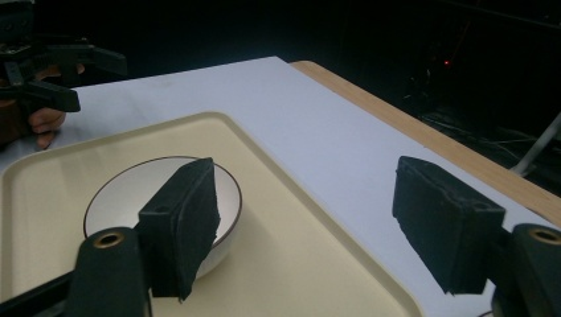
Question: Estimate the distance from the camera to pixel <363, 78>. A rough figure will do. Write numbers in words.
Answer: one hundred sixty-three centimetres

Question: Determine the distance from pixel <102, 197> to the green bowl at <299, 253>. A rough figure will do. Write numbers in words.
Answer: not visible

Question: distance from camera to pixel <291, 73>? A rough figure will do. Write numbers in words.
Answer: sixty centimetres

Question: Has the bowl got more than 50 centimetres of space between it and the camera? Yes or no?
Answer: no

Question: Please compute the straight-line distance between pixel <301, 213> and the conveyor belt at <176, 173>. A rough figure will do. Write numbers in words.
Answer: conveyor belt not visible

Question: Where along the depth axis is the tray at <291, 252>, counting from the camera? A rough figure will do. Write numbers in words.
Answer: twenty-seven centimetres

